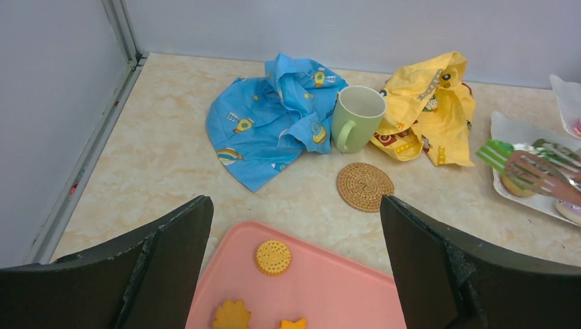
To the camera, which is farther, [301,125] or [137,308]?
[301,125]

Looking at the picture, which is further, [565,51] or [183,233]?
[565,51]

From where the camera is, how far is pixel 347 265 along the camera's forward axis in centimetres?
41.2

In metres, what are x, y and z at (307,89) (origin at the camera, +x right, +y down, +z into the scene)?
(0.026, -0.164, 0.647)

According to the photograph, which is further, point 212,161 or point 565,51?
point 565,51

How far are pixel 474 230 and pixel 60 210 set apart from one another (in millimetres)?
666

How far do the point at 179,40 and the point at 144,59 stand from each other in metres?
0.093

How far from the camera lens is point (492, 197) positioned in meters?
0.527

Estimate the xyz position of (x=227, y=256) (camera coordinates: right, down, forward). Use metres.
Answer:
(-0.092, 0.124, 0.401)

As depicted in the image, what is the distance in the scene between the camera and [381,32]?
67.6 centimetres

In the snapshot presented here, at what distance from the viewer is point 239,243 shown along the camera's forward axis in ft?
1.355

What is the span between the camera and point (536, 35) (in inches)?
27.27

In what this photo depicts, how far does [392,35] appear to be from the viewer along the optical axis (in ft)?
2.234

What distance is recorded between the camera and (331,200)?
1.581ft

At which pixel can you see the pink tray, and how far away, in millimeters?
(322, 288), 390 millimeters

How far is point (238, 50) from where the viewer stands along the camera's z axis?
699 millimetres

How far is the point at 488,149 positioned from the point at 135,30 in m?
0.720

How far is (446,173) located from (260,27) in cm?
49.5
